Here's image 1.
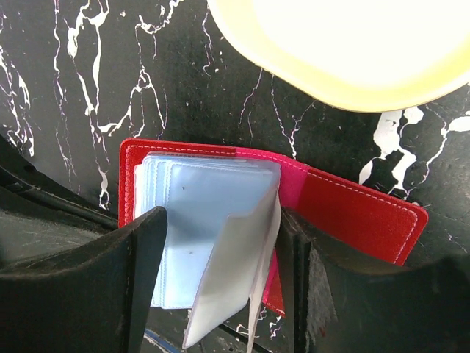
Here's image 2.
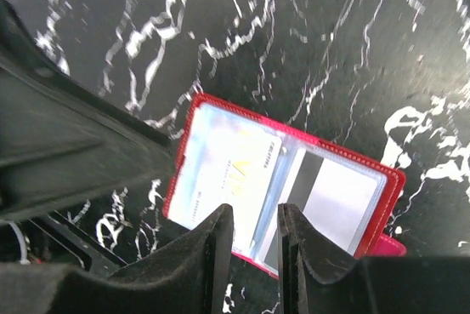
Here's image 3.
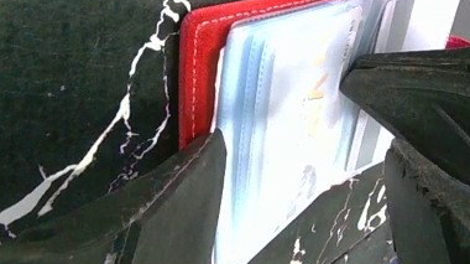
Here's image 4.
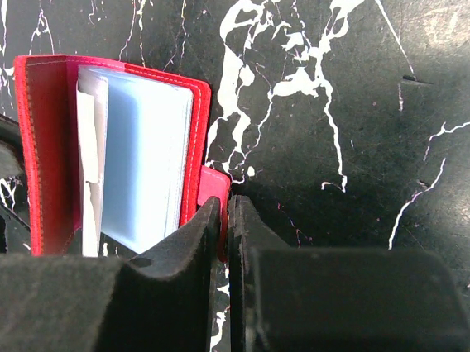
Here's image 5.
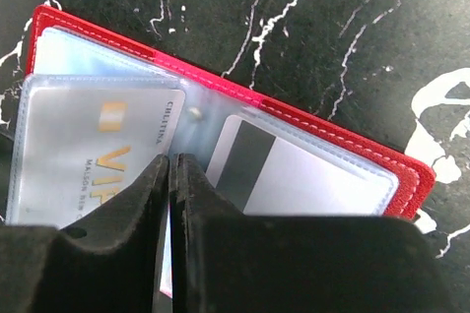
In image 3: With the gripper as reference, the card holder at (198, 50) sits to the left.
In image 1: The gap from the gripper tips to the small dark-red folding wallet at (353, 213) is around 2.7 inches.
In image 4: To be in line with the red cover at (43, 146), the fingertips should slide 2.9 inches left.
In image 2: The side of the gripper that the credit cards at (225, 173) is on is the left.
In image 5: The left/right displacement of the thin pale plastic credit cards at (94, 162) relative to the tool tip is 1.0 inches left.
